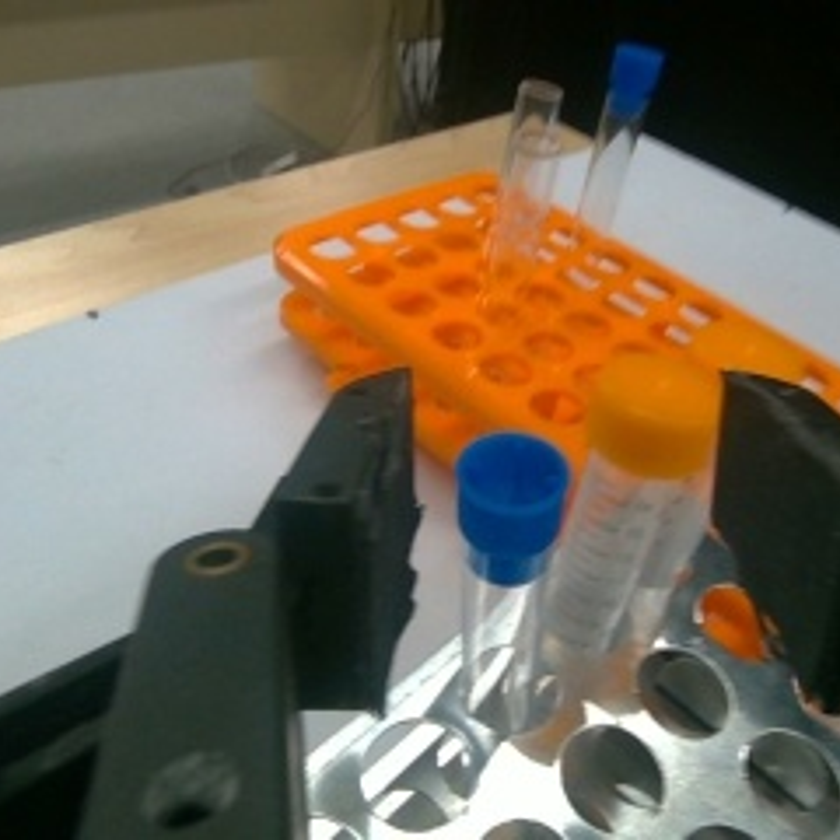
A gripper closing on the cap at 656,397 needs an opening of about 19 millimeters.
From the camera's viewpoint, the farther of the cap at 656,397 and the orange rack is the orange rack.
